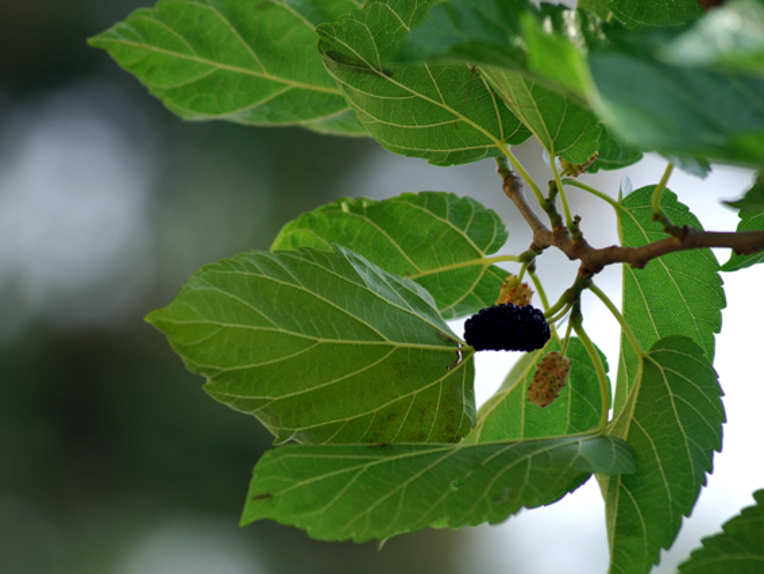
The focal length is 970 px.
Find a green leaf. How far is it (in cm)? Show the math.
Pixel: (420, 482)
Opposite edges: (247, 499), (633, 463)
Size in the image = √((633 − 247)² + (499 − 463)²) = 388 px
True size ≈ 10.0 cm
Distance from the camera = focal length × true size / size in the image = 970 × 10.0 / 388 = 25.0 cm
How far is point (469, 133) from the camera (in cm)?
30.6
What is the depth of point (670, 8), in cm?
27.2
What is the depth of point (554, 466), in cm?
24.8
